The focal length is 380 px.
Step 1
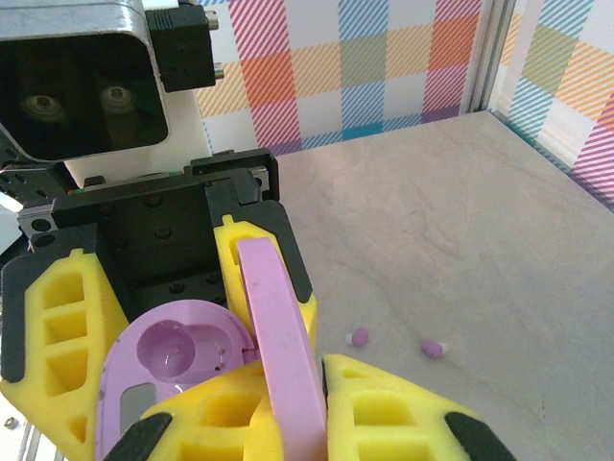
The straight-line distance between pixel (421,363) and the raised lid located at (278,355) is 38.5 cm.
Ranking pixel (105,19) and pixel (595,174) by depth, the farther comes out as pixel (595,174).
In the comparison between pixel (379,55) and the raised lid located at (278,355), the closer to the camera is the raised lid located at (278,355).
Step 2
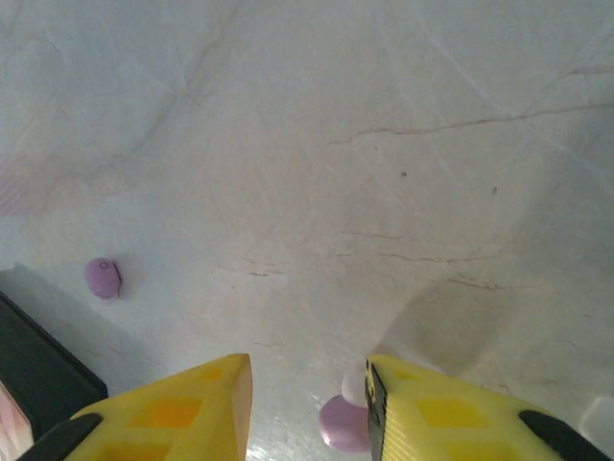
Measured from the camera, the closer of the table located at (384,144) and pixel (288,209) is the table located at (384,144).
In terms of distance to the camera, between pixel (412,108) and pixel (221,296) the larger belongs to pixel (221,296).
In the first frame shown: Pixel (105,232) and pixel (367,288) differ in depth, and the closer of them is pixel (105,232).
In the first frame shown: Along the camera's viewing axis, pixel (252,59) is 63.1 cm out.
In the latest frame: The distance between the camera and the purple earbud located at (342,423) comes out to 10.5 cm.
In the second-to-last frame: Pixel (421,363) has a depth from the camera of 40.6 cm.
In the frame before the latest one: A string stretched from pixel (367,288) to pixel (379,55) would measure 44.2 cm.
